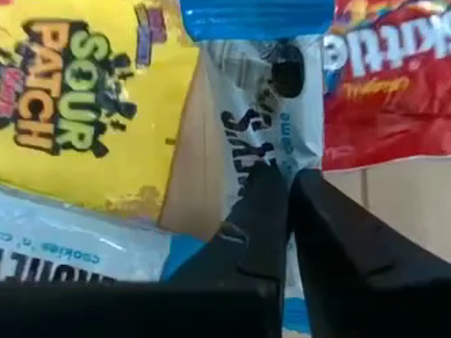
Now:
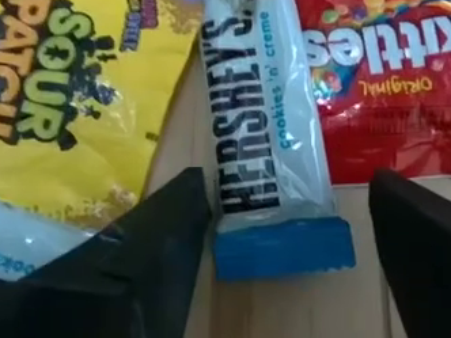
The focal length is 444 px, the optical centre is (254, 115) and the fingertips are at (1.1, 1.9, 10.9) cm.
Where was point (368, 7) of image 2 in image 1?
[353, 12]
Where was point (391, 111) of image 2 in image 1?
[371, 108]
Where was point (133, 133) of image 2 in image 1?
[155, 140]
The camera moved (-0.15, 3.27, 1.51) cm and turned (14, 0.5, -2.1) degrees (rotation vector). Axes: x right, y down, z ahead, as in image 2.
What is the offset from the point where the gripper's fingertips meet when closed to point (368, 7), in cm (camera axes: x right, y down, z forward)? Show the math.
Match in image 1: (353, 12)
Lens distortion: small
Without the rotation = (353, 12) rotated by (-14, -0.5, 2.1) degrees = (348, 126)
Disparity in y = 126 − 7 = 119 px
Pixels from centre = 126 − 115 = 11 px
Depth = (focal length × move down − pixels from centre × move ahead) ÷ disparity = (444 × 3.27 − 11 × 1.51) ÷ 119 = (1451.88 − 16.61) ÷ 119 = 1435.27 ÷ 119 = 12.1 cm
Right of the camera = (x − centre x) × depth ÷ focal length = (368 − 254) × 12.1 ÷ 444 = 3.1 cm
Down from the camera = (y − centre y) × depth ÷ focal length = (7 − 115) × 12.1 ÷ 444 = -2.9 cm
Offset = (right, down, depth) − fingertips = (3.1, -2.9, 12.1) − (1.1, 1.9, 10.9) = (2.0, -4.8, 1.2) cm
Between the fingers? no
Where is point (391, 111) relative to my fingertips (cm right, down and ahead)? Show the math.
Match in image 1: (371, 108)
Lens distortion: small
Without the rotation = (371, 108) rotated by (-14, -0.5, 2.1) degrees = (368, 223)
Disparity in y = 223 − 111 = 112 px
Pixels from centre = 223 − 115 = 108 px
Depth = (focal length × move down − pixels from centre × move ahead) ÷ disparity = (444 × 3.27 − 108 × 1.51) ÷ 112 = (1451.88 − 163.08) ÷ 112 = 1288.8 ÷ 112 = 11.5 cm
Right of the camera = (x − centre x) × depth ÷ focal length = (391 − 254) × 11.5 ÷ 444 = 3.5 cm
Down from the camera = (y − centre y) × depth ÷ focal length = (111 − 115) × 11.5 ÷ 444 = -0.1 cm
Offset = (right, down, depth) − fingertips = (3.5, -0.1, 11.5) − (1.1, 1.9, 10.9) = (2.4, -2.0, 0.6) cm
Between the fingers? maybe
